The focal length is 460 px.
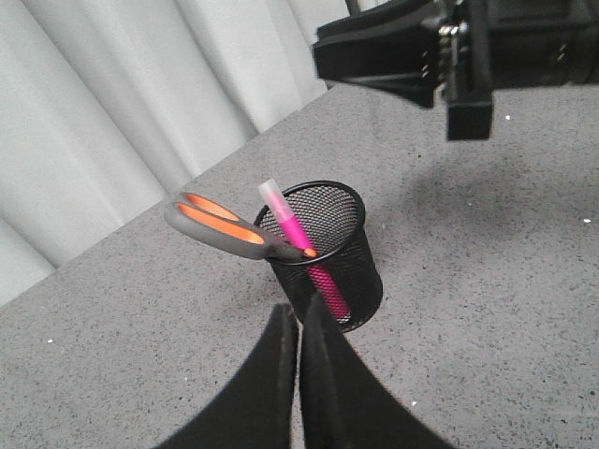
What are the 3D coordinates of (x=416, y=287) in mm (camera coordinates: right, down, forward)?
(99, 69, 390)

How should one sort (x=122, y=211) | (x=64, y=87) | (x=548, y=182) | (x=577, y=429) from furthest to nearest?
(x=122, y=211), (x=64, y=87), (x=548, y=182), (x=577, y=429)

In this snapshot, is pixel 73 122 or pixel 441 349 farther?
pixel 73 122

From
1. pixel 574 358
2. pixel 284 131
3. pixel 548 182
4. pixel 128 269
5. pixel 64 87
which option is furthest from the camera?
pixel 284 131

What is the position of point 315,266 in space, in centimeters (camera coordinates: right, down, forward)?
(1.1, 4.2, 32.3)

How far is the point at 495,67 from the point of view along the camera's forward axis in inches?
8.75

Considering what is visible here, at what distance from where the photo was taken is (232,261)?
18.80 inches

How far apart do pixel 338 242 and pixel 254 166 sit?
0.251 m

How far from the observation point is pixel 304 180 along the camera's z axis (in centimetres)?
54.4

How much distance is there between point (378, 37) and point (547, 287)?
0.242m

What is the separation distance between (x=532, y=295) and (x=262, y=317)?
22.1 centimetres

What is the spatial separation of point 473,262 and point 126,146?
39.6cm

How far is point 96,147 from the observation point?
1.658 feet

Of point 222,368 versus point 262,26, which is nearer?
point 222,368

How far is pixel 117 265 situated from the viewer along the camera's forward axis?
52.6cm

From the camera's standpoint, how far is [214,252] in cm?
49.6

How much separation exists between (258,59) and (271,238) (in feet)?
1.122

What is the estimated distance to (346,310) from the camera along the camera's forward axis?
0.366 m

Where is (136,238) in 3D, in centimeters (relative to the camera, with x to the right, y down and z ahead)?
(-19.5, 3.9, 55.1)

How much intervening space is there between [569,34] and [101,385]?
1.402 ft

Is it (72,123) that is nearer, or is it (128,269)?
(72,123)

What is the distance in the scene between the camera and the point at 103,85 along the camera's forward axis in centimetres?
51.5

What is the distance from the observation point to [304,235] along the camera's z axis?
35.1 cm
